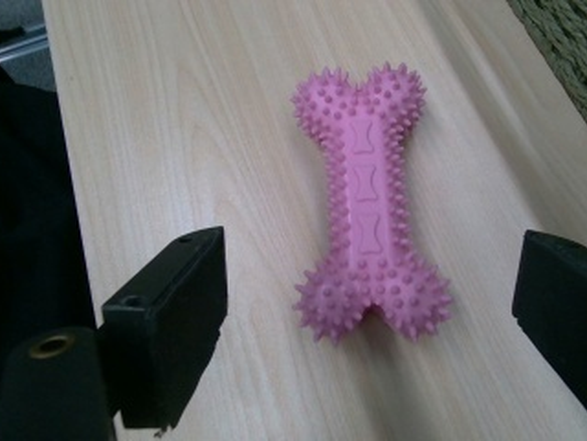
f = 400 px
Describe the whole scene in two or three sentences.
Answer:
A pink, bone-shaped toy covered in small spikes lies on a pale wood-grain surface. Two black gripper jaws reach in from the lower left and the right edge. Dark fabric is visible along the left side, and a green textured material shows in the top right corner.
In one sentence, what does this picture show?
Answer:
The picture shows a pink spiky bone-shaped toy on a light wooden surface, with black gripper jaws on either side of the view.
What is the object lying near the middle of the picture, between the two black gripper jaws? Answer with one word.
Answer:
Toy
How far does the toy near (367, 208) lie from the point of view of this shot?
Answer:
15.2 centimetres
